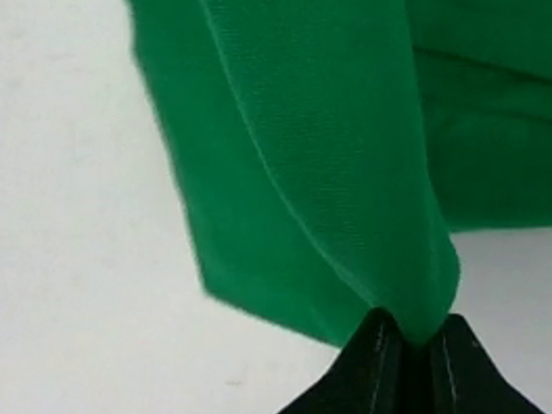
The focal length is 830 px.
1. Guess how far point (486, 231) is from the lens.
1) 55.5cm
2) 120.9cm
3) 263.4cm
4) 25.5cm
4
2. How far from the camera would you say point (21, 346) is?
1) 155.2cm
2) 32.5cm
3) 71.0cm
2
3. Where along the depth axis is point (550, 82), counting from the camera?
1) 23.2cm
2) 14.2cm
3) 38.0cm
1
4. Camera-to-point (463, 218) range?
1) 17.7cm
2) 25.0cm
2
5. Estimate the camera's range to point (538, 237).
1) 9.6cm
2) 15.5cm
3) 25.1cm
3
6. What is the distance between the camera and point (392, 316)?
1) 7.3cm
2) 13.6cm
2
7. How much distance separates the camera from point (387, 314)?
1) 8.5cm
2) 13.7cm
2
